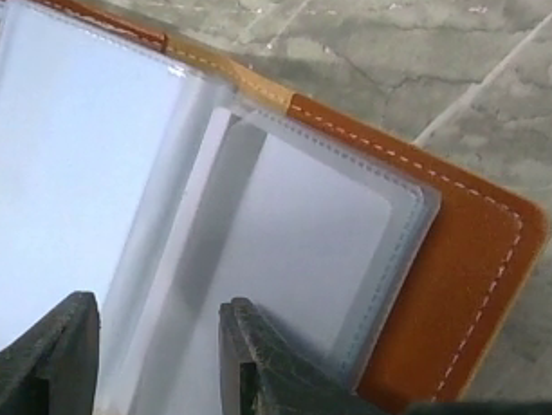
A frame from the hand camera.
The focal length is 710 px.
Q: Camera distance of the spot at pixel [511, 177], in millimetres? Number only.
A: 166
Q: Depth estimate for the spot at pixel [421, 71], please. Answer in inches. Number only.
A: 6.5
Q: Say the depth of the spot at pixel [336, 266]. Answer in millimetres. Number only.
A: 158
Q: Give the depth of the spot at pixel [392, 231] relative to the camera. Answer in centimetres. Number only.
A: 15.3
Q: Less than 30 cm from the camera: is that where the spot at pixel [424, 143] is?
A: yes
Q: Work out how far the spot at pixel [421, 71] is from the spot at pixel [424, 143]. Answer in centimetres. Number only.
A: 1.6
